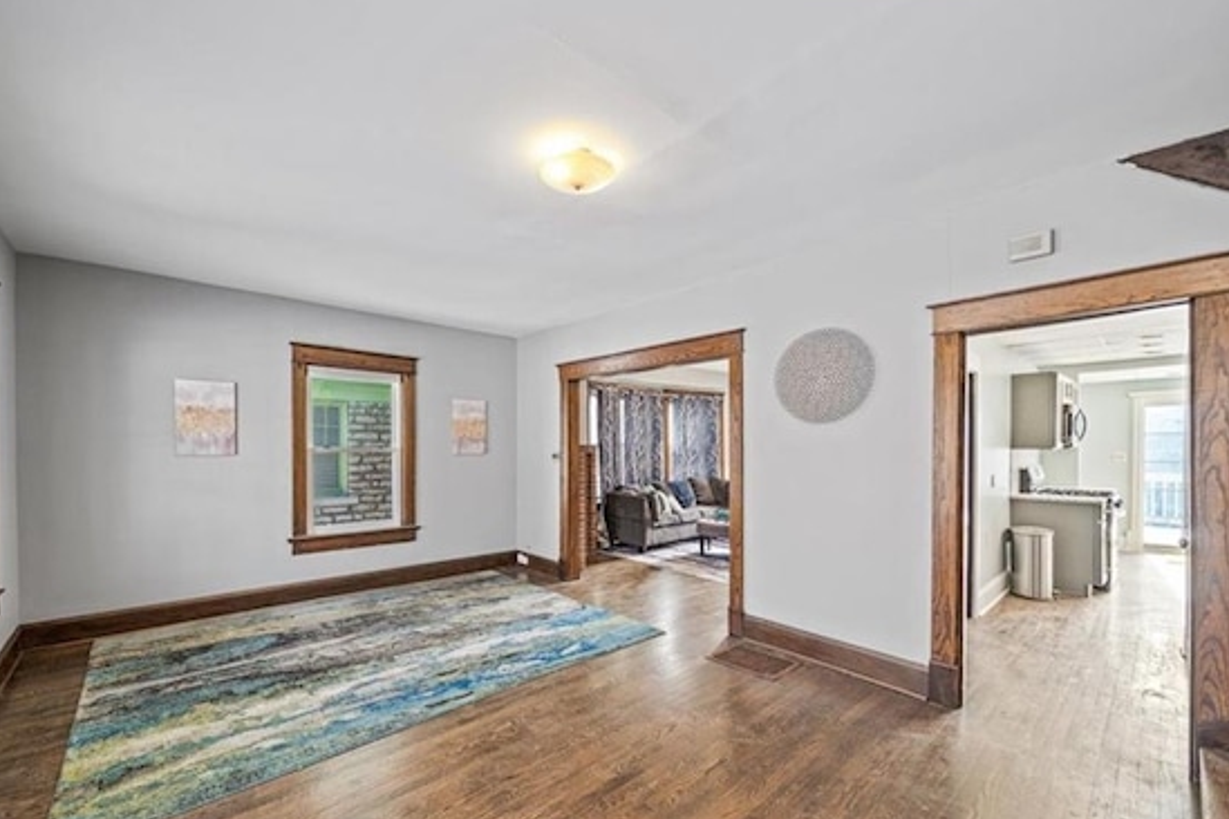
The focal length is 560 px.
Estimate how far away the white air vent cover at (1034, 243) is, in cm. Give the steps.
Edges: (1008, 252), (1055, 241)
Actual size: about 22.7 cm
Apparent size = sqrt((1055 - 1008)^2 + (252 - 241)^2) = 48 px
Depth = focal length * actual size / apparent size = 560 * 22.7 / 48 = 264.8 cm
